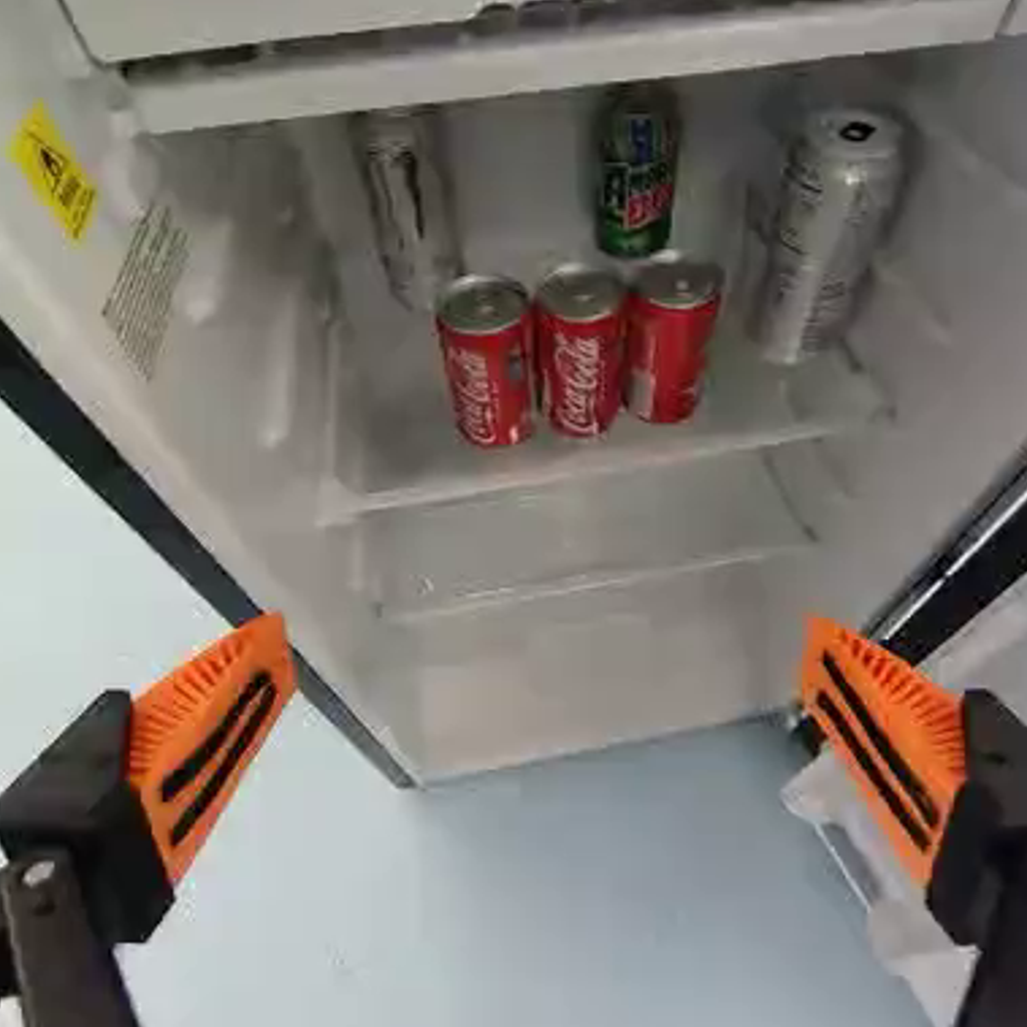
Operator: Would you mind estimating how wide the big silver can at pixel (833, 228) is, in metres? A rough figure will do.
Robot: My estimate is 0.07 metres.
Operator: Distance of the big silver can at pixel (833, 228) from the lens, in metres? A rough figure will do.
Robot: Somewhere near 0.39 metres.
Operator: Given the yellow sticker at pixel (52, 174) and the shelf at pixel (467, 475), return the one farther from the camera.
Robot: The shelf, it's more distant.
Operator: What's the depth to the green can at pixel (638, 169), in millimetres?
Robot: About 493 millimetres from the camera.
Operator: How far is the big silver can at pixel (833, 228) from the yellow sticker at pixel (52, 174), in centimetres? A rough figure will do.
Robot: I'd say 38 centimetres.
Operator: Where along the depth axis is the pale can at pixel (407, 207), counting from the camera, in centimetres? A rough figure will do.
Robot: The pale can at pixel (407, 207) sits about 46 centimetres away.
